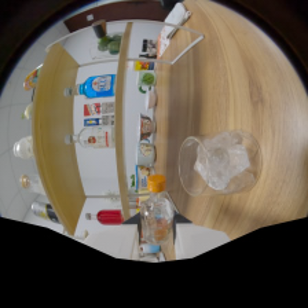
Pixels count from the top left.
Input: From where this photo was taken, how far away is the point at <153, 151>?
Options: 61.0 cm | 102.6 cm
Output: 61.0 cm
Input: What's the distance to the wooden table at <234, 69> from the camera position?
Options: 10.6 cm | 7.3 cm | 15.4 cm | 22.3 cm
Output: 10.6 cm
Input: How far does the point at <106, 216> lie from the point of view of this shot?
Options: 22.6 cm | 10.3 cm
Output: 22.6 cm
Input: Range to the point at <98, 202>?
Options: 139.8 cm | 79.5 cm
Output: 139.8 cm
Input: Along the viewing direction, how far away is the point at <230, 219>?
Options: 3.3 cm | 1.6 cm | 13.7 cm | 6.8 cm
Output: 13.7 cm
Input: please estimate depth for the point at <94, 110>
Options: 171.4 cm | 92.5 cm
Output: 171.4 cm
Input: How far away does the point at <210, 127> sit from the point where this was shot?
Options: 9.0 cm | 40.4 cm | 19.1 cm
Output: 19.1 cm
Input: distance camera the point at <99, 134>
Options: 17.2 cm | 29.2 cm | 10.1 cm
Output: 17.2 cm
